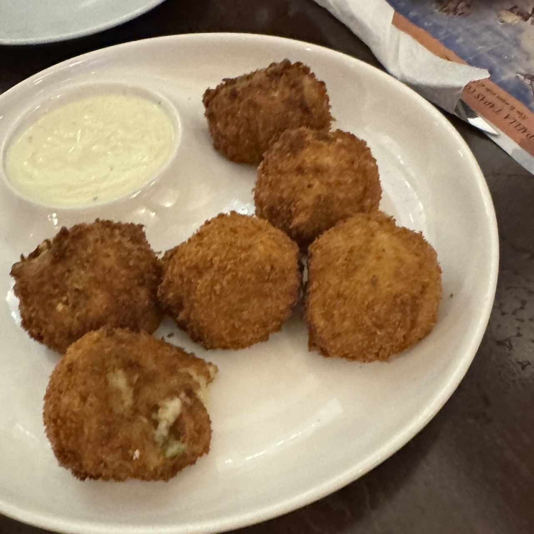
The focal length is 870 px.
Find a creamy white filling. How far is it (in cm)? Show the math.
Location: (91, 151)
Edges: (7, 175), (172, 127)
Size in the image = sqrt((172 - 7)**2 + (175 - 127)**2) = 172 px
Real size ~ 6.4 cm
Distance = focal length * real size / size in the image = 870 * 6.4 / 172 = 32.4 cm
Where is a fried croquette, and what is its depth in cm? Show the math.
Location: (127, 407)
Edges: (45, 404), (207, 411)
Size in the image = sqrt((207 - 45)**2 + (411 - 404)**2) = 162 px
Real size ~ 4.5 cm
Distance = focal length * real size / size in the image = 870 * 4.5 / 162 = 24.2 cm
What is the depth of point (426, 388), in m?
0.246
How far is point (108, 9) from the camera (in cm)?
37.6
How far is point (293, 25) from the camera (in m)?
0.378
